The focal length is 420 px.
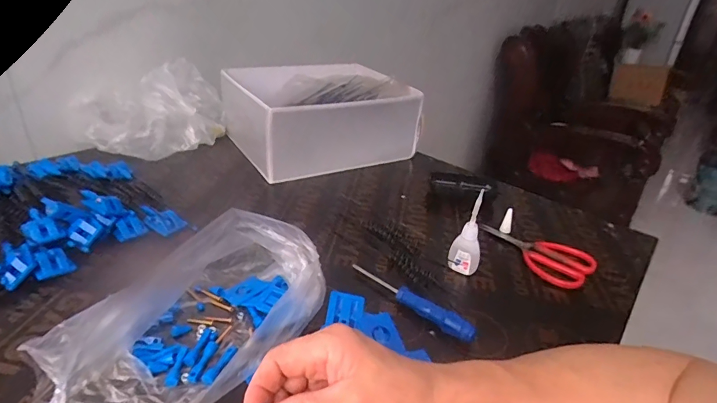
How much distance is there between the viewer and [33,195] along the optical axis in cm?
52.7

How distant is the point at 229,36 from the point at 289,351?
0.753 meters

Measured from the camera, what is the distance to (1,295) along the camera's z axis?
0.412 m

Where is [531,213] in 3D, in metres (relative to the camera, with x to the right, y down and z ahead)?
(0.261, 0.019, 0.638)

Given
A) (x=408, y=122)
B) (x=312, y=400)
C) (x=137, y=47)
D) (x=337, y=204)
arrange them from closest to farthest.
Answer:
(x=312, y=400) → (x=337, y=204) → (x=408, y=122) → (x=137, y=47)

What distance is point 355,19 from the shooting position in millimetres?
687

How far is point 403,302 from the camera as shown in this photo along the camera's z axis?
44.6cm

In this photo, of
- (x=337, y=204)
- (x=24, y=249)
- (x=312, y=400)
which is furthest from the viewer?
(x=337, y=204)

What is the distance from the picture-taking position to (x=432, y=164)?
0.783m

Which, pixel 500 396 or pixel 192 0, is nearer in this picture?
pixel 500 396

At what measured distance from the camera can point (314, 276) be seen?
428 mm

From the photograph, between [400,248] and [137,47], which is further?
[137,47]

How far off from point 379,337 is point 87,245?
34.3 centimetres

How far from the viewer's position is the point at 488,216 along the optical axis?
2.187 feet

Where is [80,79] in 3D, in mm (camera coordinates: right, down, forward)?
(-599, -262, 911)

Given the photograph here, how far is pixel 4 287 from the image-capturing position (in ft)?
1.357

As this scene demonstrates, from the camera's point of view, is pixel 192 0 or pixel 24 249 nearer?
pixel 24 249

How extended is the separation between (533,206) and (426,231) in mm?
201

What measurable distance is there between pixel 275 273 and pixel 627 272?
0.432 metres

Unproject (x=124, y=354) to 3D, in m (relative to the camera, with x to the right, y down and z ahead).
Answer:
(-0.191, 0.124, 0.343)

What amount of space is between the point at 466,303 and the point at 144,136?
55.9 centimetres

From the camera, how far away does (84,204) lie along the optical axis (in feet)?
1.650

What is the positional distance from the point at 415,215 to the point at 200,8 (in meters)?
0.594
